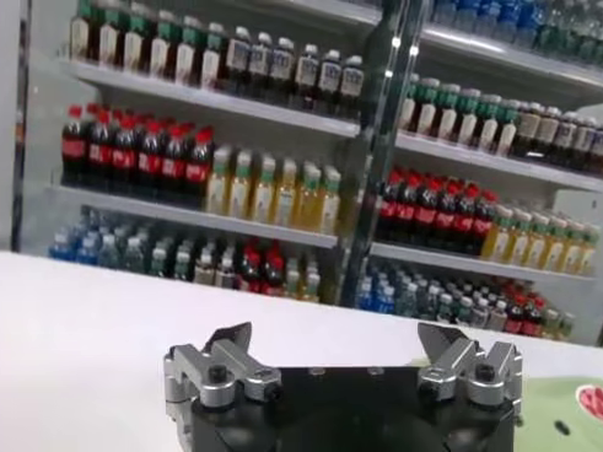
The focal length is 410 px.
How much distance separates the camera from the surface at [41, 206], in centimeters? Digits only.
129.5

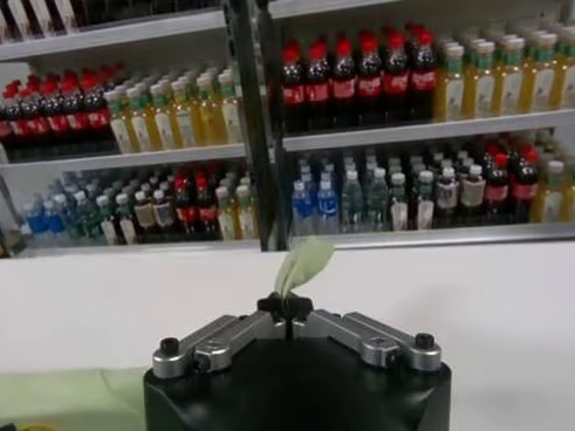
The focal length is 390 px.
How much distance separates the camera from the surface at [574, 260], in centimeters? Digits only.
40.7

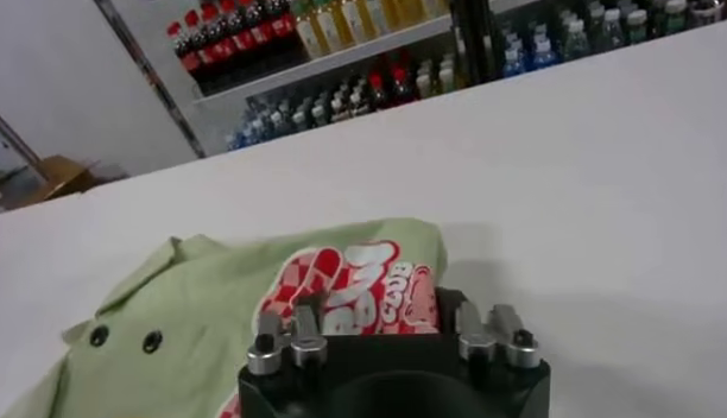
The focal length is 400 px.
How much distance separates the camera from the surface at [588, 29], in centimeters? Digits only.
101.8

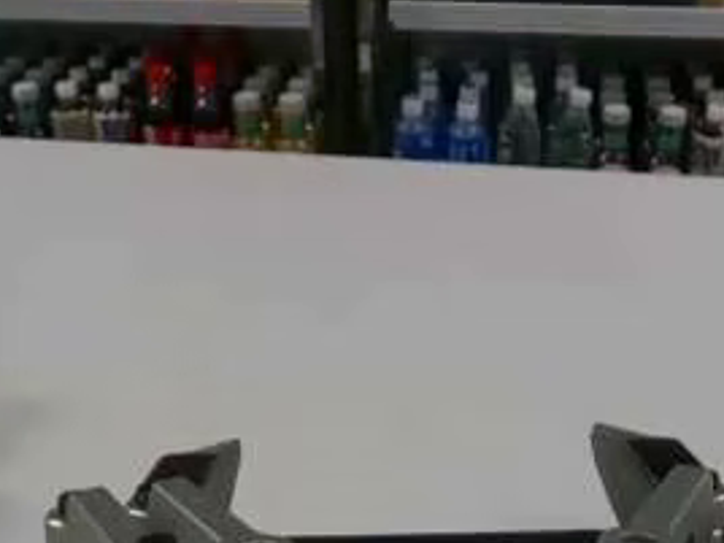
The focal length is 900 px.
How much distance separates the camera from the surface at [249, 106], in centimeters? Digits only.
135.1

